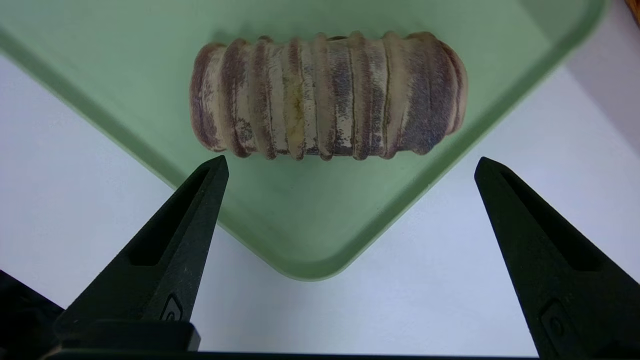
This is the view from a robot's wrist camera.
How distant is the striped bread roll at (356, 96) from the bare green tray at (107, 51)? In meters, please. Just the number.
0.153
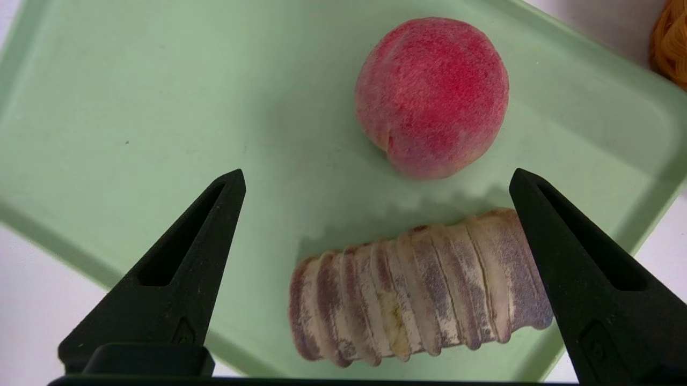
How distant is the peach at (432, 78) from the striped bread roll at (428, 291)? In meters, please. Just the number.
0.098
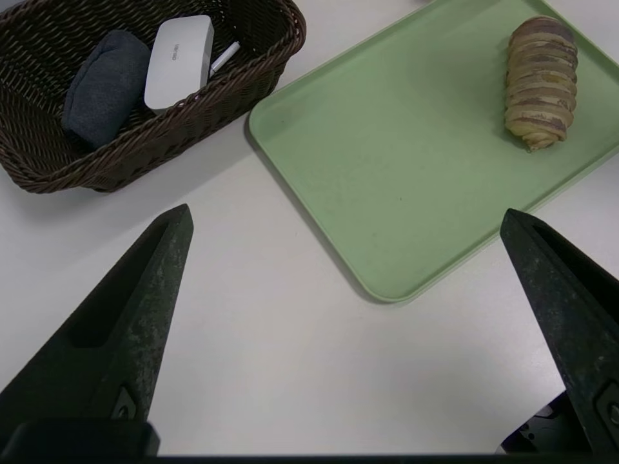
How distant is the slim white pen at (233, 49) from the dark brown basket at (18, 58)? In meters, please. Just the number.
0.219
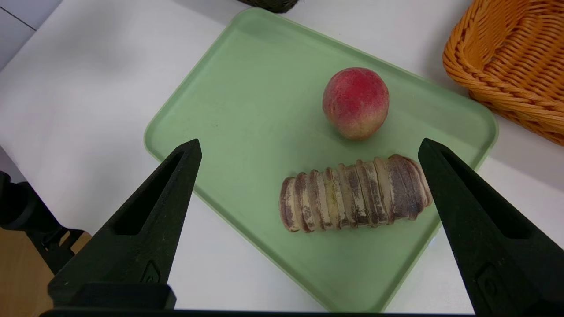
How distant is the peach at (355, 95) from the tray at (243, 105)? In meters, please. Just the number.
0.171
